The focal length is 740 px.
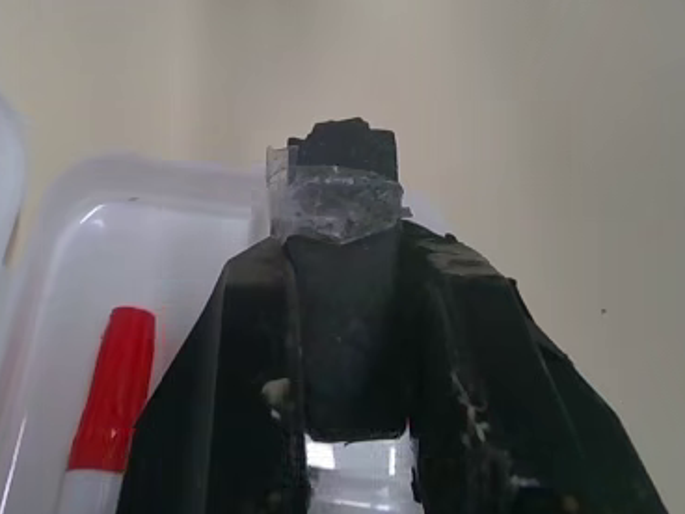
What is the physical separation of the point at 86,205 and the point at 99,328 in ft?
0.094

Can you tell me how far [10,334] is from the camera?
143mm

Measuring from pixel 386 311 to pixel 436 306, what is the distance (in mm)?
11

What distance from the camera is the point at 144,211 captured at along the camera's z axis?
161 mm

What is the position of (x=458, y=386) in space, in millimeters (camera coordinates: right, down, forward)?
(10, 12, 68)

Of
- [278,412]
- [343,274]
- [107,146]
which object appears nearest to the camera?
[278,412]

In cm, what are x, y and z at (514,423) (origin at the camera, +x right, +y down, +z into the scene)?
(1.4, 1.4, 6.5)

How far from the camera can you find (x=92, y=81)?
173mm

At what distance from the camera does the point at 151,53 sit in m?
0.181

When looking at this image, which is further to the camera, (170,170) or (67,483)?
(170,170)

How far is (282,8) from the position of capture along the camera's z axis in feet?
0.648

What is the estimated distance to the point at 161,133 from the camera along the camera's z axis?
0.559 ft

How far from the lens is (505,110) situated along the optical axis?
0.639ft

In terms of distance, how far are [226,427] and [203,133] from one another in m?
0.121

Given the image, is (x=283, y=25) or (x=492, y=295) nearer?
(x=492, y=295)

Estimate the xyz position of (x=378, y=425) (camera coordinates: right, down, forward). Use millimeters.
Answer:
(4, 19, 85)

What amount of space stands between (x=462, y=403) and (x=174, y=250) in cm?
10.4

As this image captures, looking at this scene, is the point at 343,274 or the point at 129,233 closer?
the point at 343,274

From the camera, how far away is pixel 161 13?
18.8 centimetres

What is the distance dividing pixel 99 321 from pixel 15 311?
17 millimetres

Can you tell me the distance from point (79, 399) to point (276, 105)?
85 mm

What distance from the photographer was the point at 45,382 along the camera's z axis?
141 millimetres

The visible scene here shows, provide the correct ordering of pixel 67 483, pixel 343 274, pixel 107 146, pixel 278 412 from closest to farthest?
pixel 278 412 → pixel 343 274 → pixel 67 483 → pixel 107 146
